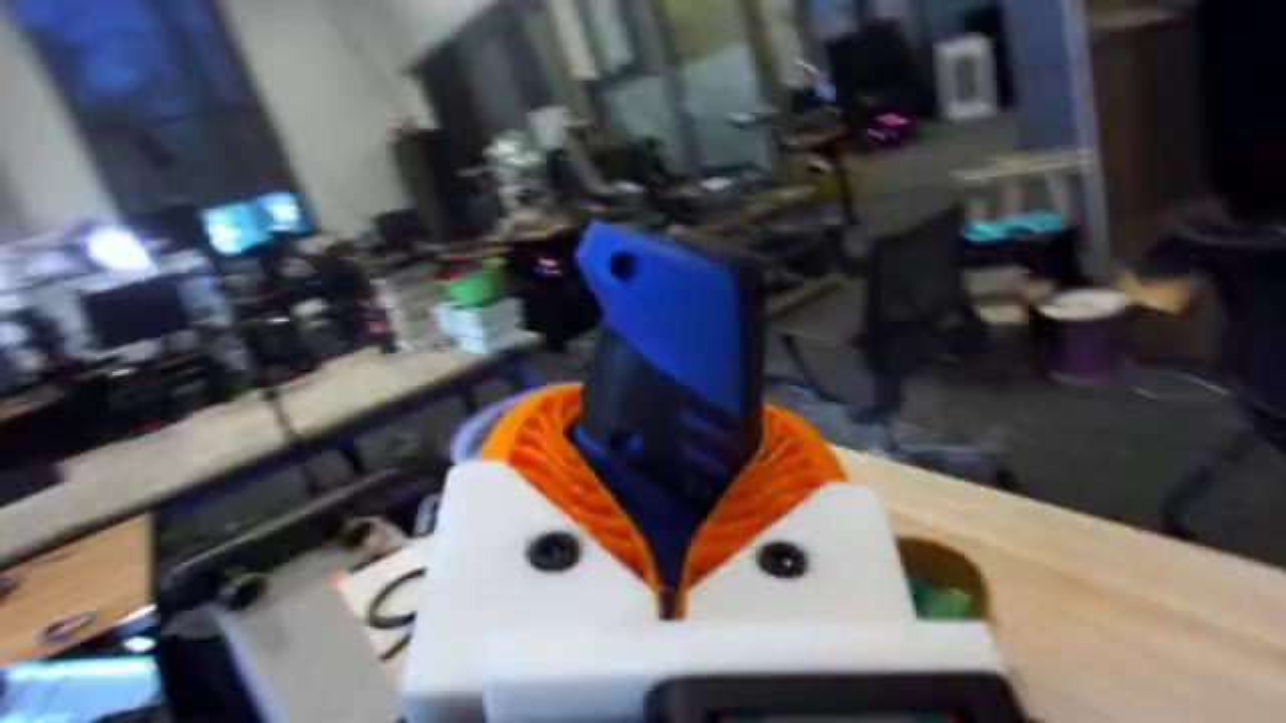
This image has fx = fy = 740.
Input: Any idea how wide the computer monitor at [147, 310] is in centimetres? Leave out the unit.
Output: 34.4
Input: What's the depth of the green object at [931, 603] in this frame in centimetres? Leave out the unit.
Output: 52.9
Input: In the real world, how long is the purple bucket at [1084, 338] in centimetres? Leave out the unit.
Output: 39.8
